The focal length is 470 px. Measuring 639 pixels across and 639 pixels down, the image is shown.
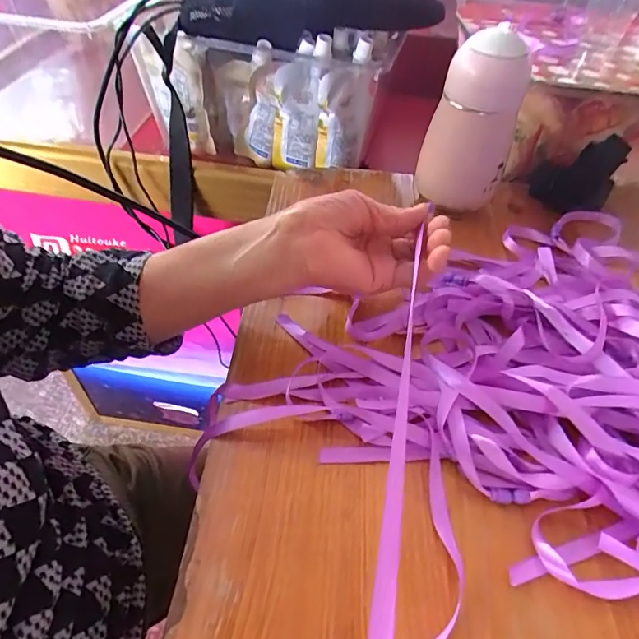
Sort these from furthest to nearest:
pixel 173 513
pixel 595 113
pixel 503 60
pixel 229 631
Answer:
pixel 595 113, pixel 173 513, pixel 503 60, pixel 229 631

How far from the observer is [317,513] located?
10.51 inches

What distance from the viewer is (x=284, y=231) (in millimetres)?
296

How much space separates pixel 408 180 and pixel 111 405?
83.4 cm

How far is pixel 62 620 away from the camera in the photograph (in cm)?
27.1

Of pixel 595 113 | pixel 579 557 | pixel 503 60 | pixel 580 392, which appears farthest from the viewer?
pixel 595 113

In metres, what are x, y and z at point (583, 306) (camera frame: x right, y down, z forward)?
(0.196, -0.010, 0.347)

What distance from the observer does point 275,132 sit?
0.538 m

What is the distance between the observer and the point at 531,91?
46.0 cm

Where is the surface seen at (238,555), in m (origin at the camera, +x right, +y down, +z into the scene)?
(-0.044, 0.127, 0.251)

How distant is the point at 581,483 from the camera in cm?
26.5

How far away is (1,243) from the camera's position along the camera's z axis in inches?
10.99

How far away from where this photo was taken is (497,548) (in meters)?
0.255

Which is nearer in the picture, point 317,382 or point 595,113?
point 317,382

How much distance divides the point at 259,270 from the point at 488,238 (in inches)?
9.83

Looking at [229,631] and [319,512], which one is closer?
[229,631]

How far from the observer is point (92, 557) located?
12.01 inches

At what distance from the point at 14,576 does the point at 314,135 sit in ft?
1.532

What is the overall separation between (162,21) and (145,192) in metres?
0.179

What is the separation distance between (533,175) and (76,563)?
0.504m

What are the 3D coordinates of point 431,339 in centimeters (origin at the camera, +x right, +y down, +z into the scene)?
(8.3, 1.5, 34.5)

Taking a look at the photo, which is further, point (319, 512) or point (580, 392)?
point (580, 392)

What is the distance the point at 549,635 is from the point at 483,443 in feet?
0.315
